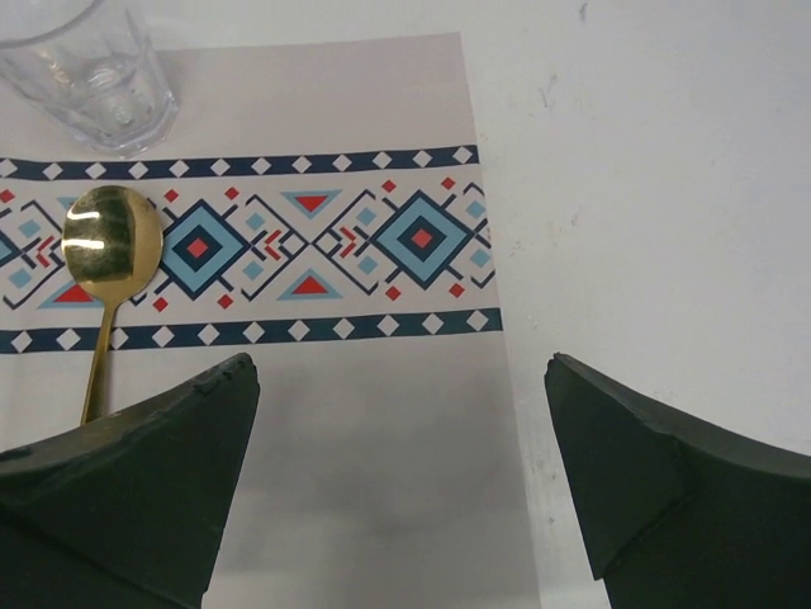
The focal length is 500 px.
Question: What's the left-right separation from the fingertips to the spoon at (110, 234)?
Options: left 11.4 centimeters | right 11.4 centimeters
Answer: left 11.4 centimeters

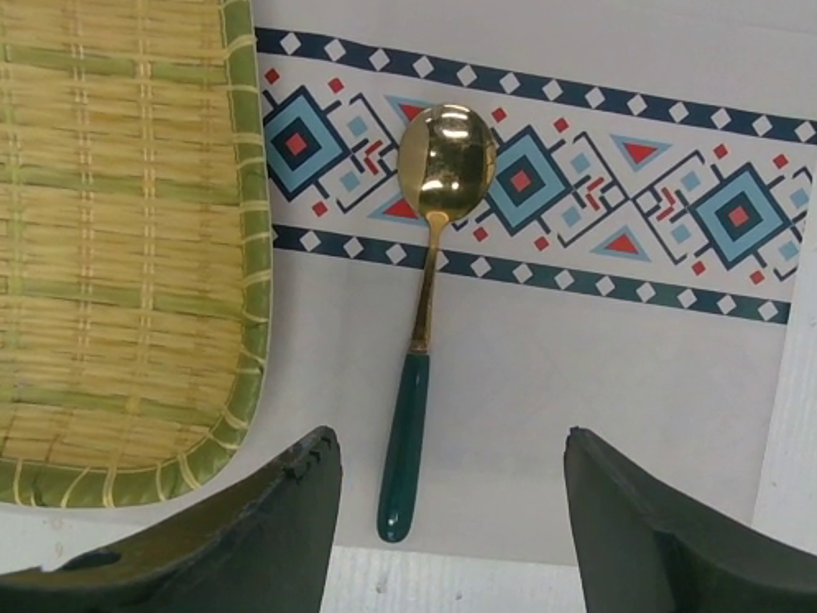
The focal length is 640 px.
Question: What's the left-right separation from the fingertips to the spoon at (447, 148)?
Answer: left 0.3 centimeters

